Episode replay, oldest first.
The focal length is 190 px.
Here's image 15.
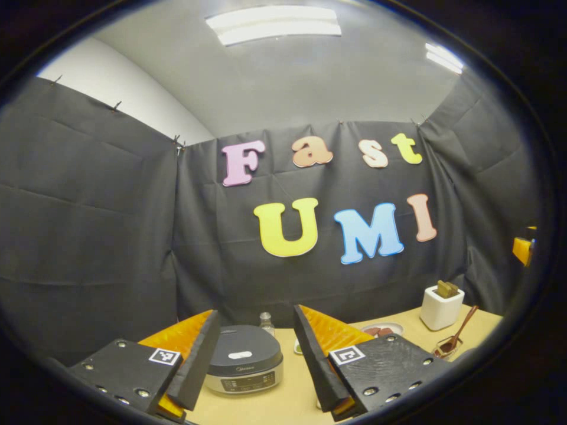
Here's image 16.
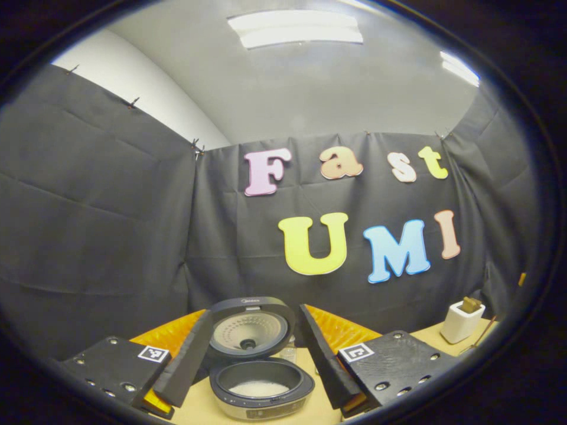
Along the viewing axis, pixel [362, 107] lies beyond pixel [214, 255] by 130.8 centimetres.
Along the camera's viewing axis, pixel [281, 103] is 237.4 centimetres out.
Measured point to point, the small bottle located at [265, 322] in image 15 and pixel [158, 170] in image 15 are 120.6 centimetres apart.
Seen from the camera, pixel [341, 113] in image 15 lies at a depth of 267.1 centimetres.
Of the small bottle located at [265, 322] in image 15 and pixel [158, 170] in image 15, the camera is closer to the small bottle located at [265, 322] in image 15.
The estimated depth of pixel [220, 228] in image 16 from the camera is 100.2 centimetres.
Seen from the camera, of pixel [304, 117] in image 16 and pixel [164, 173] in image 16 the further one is pixel [304, 117] in image 16.
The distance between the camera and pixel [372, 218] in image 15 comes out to 97.0 centimetres.
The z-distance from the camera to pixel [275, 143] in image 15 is 121.0 centimetres.
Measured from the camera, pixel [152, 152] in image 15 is 101.3 centimetres away.
